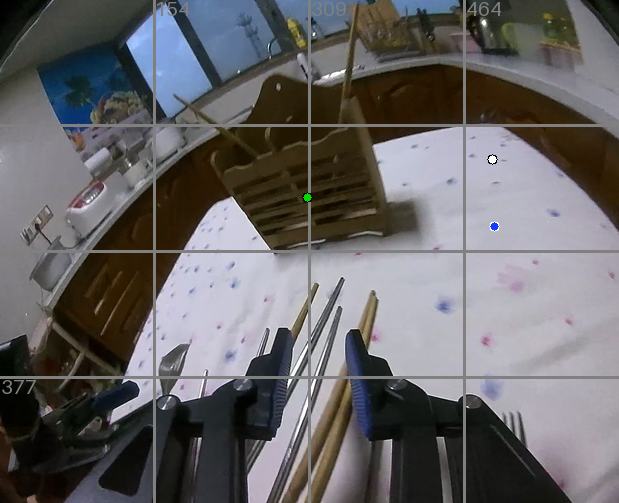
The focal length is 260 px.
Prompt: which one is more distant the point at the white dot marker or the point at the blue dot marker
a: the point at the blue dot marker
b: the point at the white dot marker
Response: b

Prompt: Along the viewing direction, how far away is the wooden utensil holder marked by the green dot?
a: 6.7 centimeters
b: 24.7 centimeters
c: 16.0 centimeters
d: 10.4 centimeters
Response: b

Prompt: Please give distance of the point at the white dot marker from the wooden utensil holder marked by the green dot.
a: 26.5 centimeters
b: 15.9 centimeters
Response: a

